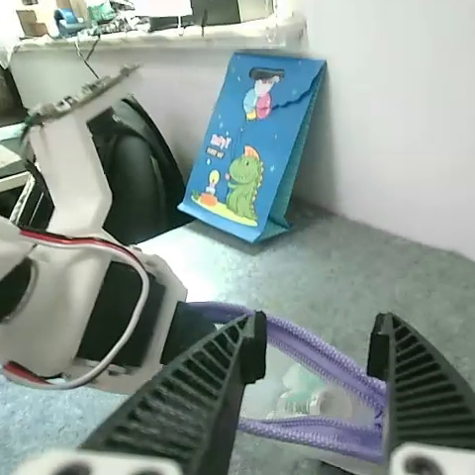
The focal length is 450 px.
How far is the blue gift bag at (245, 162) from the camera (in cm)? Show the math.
Physical size: about 27.9 cm
Edge pixels: (229, 233), (270, 55)
Size in the image = sqrt((270 - 229)^2 + (233 - 55)^2) = 183 px
Distance = focal length * physical size / size in the image = 450 * 27.9 / 183 = 68.6 cm
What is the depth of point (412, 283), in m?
0.522
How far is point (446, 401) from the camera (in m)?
0.090
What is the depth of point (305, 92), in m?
0.632
